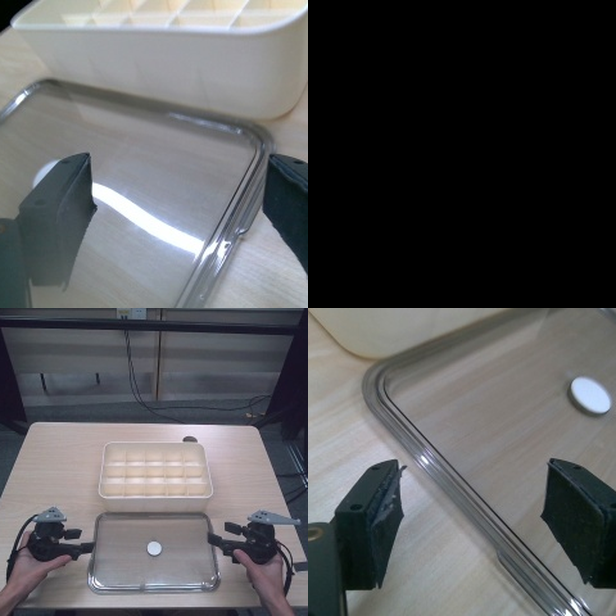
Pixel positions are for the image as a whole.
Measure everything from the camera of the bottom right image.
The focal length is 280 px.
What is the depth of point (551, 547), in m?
0.155
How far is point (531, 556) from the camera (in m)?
0.149
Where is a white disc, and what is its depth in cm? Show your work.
Pixel: (589, 395)
Edges: (570, 384), (609, 410)
Apparent size = sqrt((609 - 570)^2 + (410 - 384)^2) = 47 px
Actual size: about 3.7 cm
Depth = focal length * actual size / apparent size = 280 * 3.7 / 47 = 22.0 cm
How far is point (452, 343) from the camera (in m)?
0.211
